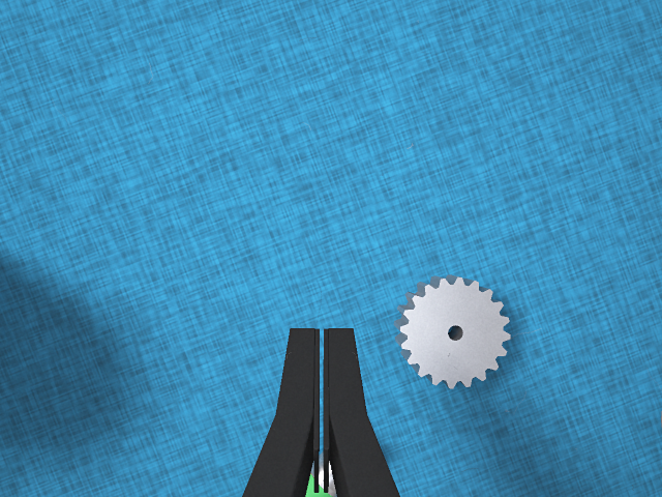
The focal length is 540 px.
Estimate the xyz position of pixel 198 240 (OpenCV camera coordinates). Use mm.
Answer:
(-61, -4, 245)

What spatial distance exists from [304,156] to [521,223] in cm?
10.6

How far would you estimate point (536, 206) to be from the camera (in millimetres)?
251

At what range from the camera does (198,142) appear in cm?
24.4

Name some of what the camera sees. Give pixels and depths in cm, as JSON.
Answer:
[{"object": "gear", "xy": [464, 339], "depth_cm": 23.3}]

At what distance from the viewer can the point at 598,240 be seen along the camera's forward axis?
0.828 feet

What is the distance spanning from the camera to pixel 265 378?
24.7cm

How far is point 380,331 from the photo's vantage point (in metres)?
0.25

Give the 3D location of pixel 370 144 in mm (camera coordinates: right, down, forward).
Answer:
(18, -48, 248)

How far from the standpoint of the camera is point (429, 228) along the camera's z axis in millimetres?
249

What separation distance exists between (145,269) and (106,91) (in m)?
0.08

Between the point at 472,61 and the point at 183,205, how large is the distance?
149mm

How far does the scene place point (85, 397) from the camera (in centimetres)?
24.4

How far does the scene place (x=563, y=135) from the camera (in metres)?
0.25

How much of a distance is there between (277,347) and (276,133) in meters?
0.10
